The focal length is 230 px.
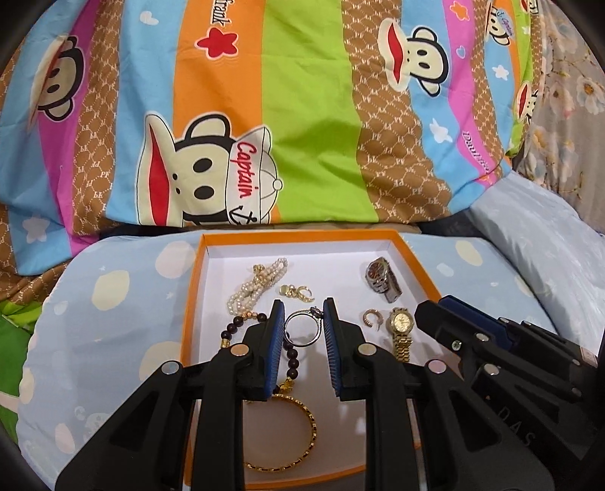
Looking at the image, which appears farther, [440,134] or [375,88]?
[440,134]

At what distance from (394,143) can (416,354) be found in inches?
12.66

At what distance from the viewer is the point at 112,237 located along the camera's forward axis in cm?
25.0

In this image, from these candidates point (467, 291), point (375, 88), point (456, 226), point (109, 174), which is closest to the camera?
point (467, 291)

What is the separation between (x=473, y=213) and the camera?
0.331 meters

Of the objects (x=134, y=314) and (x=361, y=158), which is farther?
(x=361, y=158)

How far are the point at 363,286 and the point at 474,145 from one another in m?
0.499

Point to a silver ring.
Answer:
(303, 327)

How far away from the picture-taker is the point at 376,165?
35.1 cm

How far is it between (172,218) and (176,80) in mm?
201

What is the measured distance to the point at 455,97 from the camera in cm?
38.4

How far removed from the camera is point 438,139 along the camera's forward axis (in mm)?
371

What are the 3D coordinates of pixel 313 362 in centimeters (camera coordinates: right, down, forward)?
(0.8, 8.7, 15.7)

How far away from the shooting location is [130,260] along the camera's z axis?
0.207 meters

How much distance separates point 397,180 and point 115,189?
0.432 metres

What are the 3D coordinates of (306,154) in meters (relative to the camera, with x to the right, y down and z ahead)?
(0.007, -0.136, 0.328)

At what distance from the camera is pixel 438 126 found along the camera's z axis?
374mm

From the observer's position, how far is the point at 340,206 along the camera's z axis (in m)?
0.342
